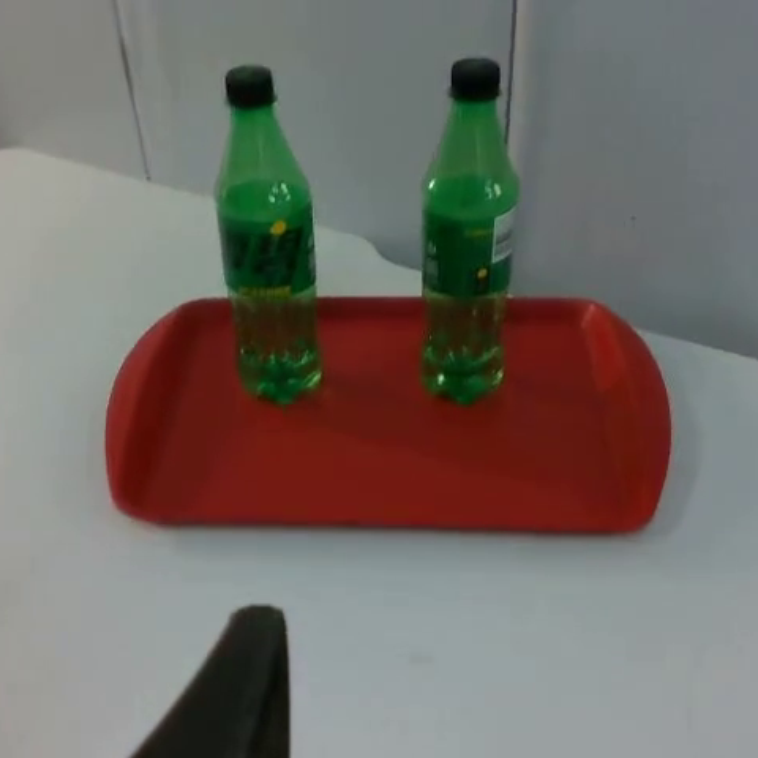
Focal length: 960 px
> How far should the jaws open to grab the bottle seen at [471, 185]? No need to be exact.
about 57 mm
